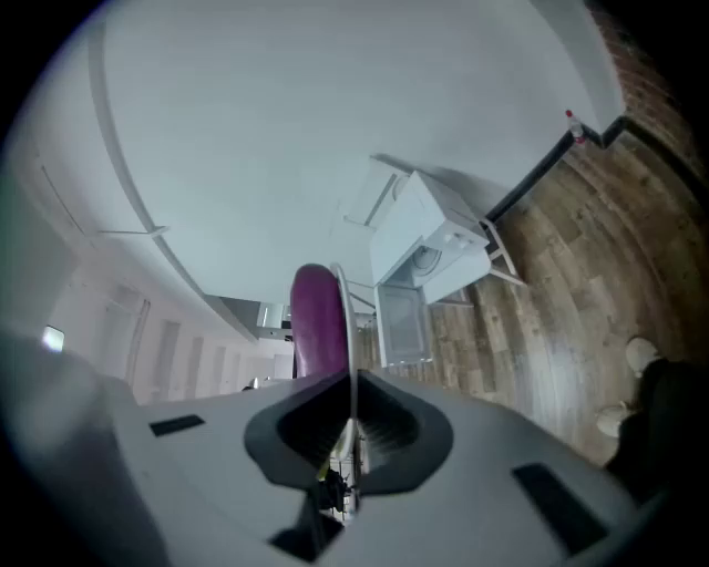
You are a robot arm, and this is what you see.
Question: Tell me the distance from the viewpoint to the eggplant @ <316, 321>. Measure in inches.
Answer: 4.9

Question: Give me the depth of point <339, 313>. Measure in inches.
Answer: 5.1

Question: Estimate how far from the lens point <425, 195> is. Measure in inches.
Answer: 18.4

